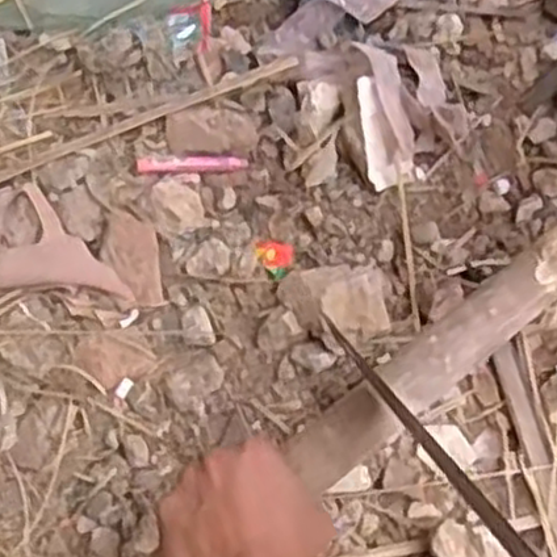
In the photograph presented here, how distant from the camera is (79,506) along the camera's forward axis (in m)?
0.691

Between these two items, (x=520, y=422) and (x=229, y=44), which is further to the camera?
(x=229, y=44)

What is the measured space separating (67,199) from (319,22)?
0.302 metres

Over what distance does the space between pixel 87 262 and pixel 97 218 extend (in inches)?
1.85

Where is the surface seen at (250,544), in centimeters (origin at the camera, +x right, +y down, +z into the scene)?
(-1.6, 15.4, 52.6)

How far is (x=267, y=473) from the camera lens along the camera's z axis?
21.47 inches

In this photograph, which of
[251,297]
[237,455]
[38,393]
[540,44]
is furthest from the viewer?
[540,44]

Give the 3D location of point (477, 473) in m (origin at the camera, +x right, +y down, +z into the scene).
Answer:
(0.157, 0.155, 0.727)

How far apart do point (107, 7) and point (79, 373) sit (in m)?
0.351

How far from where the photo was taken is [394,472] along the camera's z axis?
719 mm

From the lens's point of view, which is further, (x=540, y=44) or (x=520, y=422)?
(x=540, y=44)

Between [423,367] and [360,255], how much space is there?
0.742 feet

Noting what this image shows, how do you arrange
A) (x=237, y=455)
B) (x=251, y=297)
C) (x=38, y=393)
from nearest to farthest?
(x=237, y=455) → (x=38, y=393) → (x=251, y=297)

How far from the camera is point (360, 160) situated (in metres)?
0.803

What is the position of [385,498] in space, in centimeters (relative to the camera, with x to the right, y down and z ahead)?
(8.3, 17.1, 71.1)

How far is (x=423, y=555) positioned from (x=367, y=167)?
326mm

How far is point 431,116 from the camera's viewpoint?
81.1 centimetres

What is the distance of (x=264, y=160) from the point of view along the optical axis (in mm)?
837

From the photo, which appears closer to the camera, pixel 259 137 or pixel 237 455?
pixel 237 455

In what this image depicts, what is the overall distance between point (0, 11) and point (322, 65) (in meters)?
0.300

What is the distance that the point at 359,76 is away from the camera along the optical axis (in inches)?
32.05

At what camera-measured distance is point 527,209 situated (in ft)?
2.604

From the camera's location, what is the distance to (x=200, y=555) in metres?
0.525
